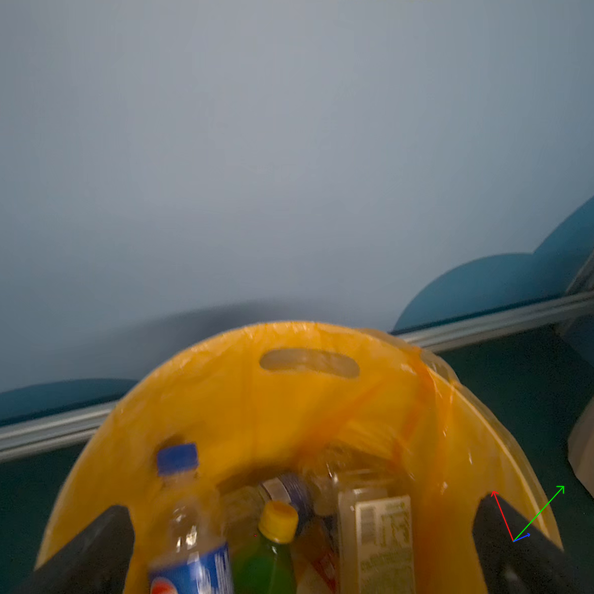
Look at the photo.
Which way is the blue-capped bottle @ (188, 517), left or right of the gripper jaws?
Left.
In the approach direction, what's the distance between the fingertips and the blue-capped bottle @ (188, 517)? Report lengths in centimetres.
10.7 centimetres.
